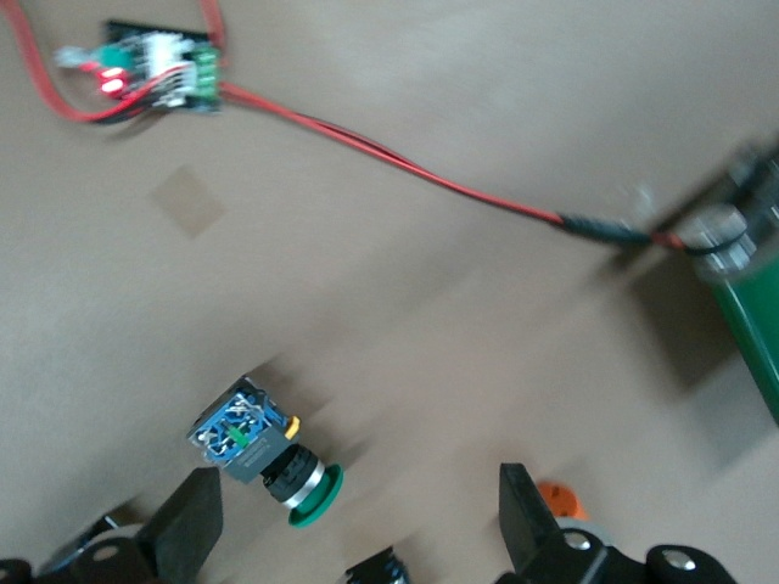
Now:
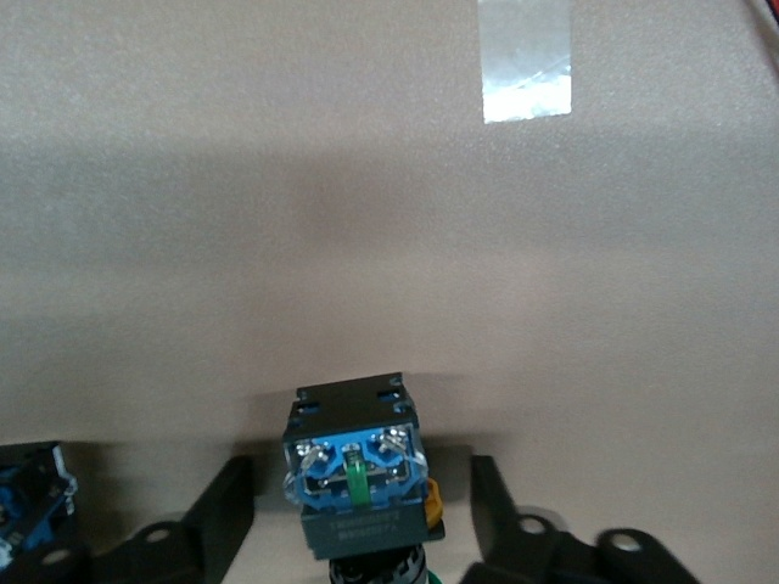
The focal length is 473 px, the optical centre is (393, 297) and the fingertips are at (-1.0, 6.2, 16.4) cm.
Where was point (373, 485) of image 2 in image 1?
[245, 432]
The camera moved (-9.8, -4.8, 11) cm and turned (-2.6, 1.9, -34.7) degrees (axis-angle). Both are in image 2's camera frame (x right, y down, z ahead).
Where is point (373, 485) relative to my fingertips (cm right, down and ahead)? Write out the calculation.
Match in image 1: (245, 432)
Lens distortion: small
With the camera's turn undone = (245, 432) rotated by (2.6, -1.9, 34.7) degrees = (185, 299)
Shift in x = 185 − 373 = -188 px
Pixels from centre = 185 − 393 = -208 px
Depth = (focal length × move right − pixels from centre × move ahead) ÷ shift = (473 × (-9.8) − (-208) × 11) ÷ (-188) = (-4635.4 − (-2288)) ÷ (-188) = -2347.4 ÷ (-188) = 12.5 cm
Right of the camera = (x − centre x) × depth ÷ focal length = (373 − 393) × 12.5 ÷ 473 = -0.5 cm
Down from the camera = (y − centre y) × depth ÷ focal length = (485 − 297) × 12.5 ÷ 473 = 5.0 cm
Offset = (right, down, depth) − fingertips = (-0.5, 5.0, 12.5) − (-1.0, 6.2, 16.4) = (0.5, -1.2, -3.9) cm
Between the fingers? maybe
